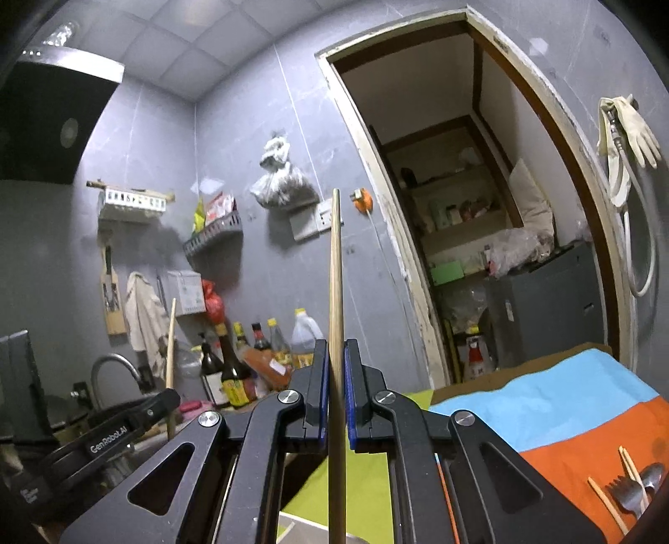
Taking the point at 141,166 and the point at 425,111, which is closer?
the point at 141,166

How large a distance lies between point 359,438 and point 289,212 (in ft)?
2.670

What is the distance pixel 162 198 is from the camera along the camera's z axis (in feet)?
2.401

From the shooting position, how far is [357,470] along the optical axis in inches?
10.85

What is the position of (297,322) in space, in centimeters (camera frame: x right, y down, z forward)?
(-10.2, 12.5, 74.8)

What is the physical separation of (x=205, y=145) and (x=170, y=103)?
392 mm

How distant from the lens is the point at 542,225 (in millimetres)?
1082

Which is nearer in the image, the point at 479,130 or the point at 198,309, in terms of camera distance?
the point at 198,309

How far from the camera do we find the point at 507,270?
979mm

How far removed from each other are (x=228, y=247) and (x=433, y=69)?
5.796 ft

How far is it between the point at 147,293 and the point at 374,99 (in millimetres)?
1831

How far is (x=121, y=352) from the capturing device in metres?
0.560

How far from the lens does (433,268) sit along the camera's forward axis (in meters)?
1.838

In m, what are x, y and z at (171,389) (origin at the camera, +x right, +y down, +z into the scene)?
(-0.138, 0.095, 0.176)

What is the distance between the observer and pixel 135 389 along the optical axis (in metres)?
0.563

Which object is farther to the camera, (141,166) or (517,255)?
(517,255)

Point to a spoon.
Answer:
(653, 476)

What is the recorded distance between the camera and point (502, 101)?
0.984 m
